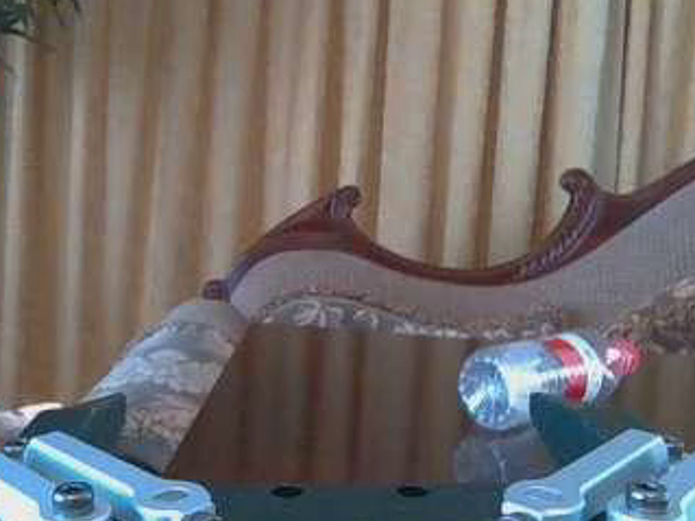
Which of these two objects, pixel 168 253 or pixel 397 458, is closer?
pixel 397 458

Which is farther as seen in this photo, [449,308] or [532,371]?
[449,308]

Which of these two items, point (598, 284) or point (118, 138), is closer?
point (598, 284)

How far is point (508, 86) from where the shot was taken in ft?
8.39

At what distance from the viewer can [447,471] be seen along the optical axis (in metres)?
0.59

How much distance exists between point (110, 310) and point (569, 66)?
158.8 centimetres

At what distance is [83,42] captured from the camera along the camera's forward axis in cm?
255.2

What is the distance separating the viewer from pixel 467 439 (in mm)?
651

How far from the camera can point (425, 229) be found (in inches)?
103.68

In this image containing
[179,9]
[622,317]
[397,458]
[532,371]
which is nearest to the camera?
[397,458]

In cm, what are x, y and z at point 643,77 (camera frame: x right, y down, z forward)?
(88.2, -54.9, 258.7)

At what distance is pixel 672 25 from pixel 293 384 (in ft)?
7.39

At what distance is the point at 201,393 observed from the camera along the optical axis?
1.41 meters

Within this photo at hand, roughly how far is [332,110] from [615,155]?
86.4 centimetres

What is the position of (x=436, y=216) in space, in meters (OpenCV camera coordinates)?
(0.270, -0.136, 2.642)

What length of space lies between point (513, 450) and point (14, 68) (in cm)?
233.3

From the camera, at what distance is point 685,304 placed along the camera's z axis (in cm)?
189.3

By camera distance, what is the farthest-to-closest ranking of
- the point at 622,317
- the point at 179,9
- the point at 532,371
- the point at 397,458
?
the point at 179,9 → the point at 622,317 → the point at 532,371 → the point at 397,458

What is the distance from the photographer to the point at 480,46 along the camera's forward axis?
100.45 inches

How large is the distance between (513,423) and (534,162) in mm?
2001

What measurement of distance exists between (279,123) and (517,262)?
89.4 centimetres

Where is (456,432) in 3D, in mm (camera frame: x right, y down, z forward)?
(82, 130, 663)

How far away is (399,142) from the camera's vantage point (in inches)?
102.26
